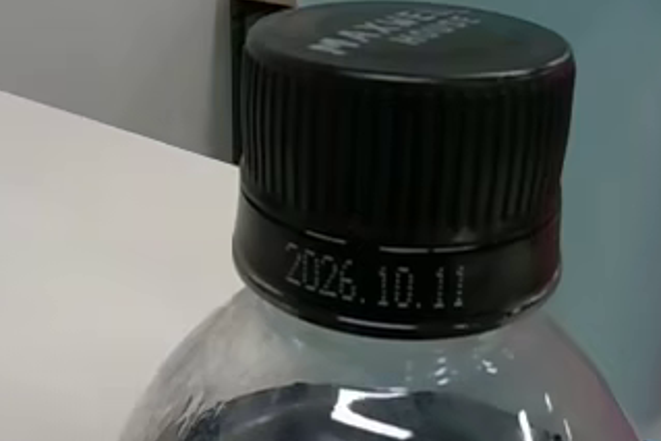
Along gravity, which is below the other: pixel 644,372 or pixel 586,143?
pixel 644,372

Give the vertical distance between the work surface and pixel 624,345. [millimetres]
approximately 63 millimeters

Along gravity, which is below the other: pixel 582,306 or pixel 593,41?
pixel 582,306

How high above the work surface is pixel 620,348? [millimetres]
approximately 61 millimeters

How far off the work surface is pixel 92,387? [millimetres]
approximately 0 millimeters

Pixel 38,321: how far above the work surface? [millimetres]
approximately 0 millimeters

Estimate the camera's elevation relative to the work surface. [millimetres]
approximately 199 millimeters

